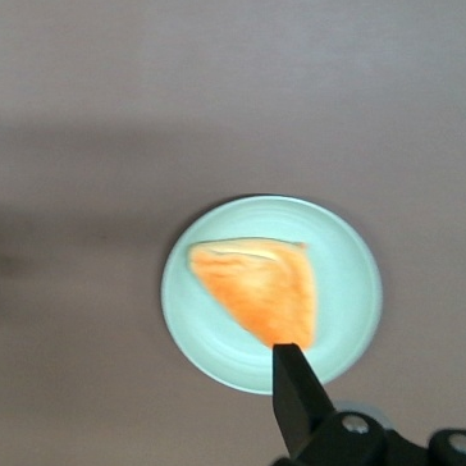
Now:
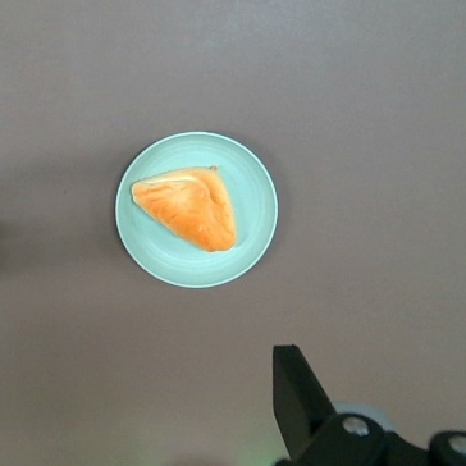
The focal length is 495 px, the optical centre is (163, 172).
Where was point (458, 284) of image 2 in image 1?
out of view
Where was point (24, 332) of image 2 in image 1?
[21, 395]
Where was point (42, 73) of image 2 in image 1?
[104, 83]
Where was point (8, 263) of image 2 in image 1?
[16, 309]
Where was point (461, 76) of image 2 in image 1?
out of view
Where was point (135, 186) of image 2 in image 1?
[195, 250]
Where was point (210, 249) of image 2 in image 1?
hidden
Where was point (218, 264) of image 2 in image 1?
hidden
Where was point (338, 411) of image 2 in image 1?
on the gripper
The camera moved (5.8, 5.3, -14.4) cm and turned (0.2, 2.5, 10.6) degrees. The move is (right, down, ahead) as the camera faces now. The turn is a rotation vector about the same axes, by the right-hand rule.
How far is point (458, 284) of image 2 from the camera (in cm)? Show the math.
In image 1: out of view, so can't triangulate
Depth by eye ≈ 64.2 cm
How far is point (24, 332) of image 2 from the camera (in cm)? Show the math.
In image 1: (21, 395)
Lens distortion: small
Corrected for the turn = (21, 395) rotated by (-0.2, -2.5, -10.6) degrees = (42, 424)
Parallax in y = 424 − 332 = 92 px
Pixels from centre = 424 − 172 = 252 px
Depth = (focal length × move down − pixels from centre × move ahead) ÷ parallax = (495 × 5.3 − 252 × (-14.4)) ÷ 92 = (2623.5 − (-3628.8)) ÷ 92 = 6252.3 ÷ 92 = 68.0 cm
